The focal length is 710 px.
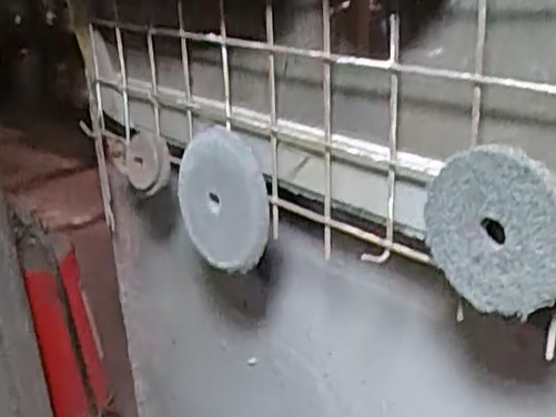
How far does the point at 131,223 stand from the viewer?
2.610ft

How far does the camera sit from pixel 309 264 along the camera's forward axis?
578mm

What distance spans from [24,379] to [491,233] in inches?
51.05

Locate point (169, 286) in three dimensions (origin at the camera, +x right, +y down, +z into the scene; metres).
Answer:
(-0.118, 0.085, 0.765)

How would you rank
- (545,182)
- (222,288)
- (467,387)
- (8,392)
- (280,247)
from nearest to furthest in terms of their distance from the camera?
(545,182) → (467,387) → (280,247) → (222,288) → (8,392)

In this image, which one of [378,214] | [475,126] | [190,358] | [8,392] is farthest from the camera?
[8,392]

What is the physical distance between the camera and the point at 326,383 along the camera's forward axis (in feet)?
2.03

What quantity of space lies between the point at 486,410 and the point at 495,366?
4.2cm

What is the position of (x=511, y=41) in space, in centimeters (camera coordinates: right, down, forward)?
(12.2, -8.8, 37.5)

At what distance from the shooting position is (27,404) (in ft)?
4.78

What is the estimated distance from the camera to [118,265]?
83.8 cm

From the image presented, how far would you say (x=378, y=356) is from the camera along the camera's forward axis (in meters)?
0.56

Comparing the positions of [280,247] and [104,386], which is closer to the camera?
[280,247]

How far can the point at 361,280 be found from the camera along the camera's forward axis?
53.8cm

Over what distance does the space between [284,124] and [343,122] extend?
0.04 m

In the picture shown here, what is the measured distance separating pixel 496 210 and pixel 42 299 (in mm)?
1222

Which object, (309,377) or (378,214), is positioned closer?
(378,214)

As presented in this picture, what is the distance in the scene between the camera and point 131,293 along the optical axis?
82.7cm

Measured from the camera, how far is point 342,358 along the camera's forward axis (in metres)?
0.59

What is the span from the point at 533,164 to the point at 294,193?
0.21m

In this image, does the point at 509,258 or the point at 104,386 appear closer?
the point at 509,258

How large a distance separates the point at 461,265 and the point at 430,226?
0.03 metres

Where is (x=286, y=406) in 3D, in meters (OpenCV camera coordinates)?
(0.009, 0.192, 0.685)
